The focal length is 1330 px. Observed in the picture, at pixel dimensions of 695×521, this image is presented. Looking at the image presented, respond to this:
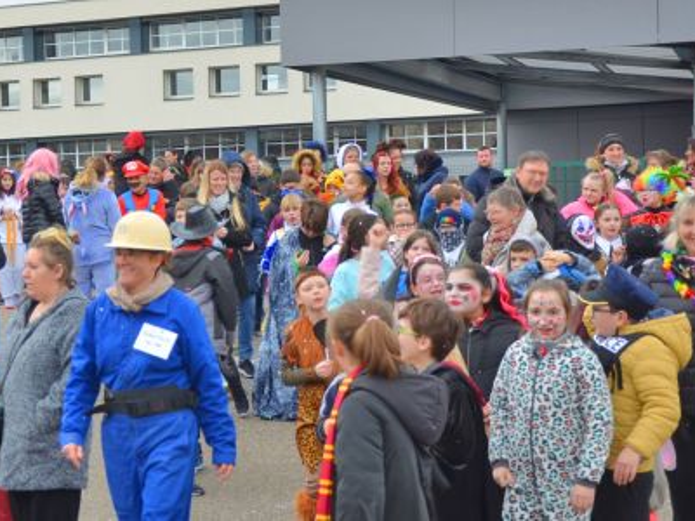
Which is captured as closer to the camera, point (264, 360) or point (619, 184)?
point (264, 360)

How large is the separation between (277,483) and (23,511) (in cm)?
287

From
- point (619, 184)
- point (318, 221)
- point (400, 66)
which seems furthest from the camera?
point (400, 66)

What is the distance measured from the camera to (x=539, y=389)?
556 centimetres

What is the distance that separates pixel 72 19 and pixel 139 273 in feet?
191

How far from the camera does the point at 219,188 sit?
38.1ft

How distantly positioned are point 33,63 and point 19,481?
2331 inches

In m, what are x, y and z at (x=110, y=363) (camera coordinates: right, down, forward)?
(-1.01, 0.44, 5.66)

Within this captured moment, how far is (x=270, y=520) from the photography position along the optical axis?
7.92m

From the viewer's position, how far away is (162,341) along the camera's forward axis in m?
5.59

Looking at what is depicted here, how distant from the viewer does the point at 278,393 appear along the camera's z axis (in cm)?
1033

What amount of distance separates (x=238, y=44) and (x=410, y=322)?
180ft

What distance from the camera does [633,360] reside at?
5.70 meters

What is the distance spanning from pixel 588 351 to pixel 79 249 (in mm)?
6974

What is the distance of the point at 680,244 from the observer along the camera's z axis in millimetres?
6268

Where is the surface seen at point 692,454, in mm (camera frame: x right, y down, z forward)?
(1605, 903, 6298)

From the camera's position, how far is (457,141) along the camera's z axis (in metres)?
56.7

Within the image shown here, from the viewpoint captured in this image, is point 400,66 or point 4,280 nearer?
point 4,280

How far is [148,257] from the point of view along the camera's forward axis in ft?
18.6

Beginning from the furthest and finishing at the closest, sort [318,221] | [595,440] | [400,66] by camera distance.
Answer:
1. [400,66]
2. [318,221]
3. [595,440]

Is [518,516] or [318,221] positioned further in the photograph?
[318,221]

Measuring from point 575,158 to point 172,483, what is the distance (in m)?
20.4

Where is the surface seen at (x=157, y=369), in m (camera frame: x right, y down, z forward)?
(-0.81, 0.46, 5.62)
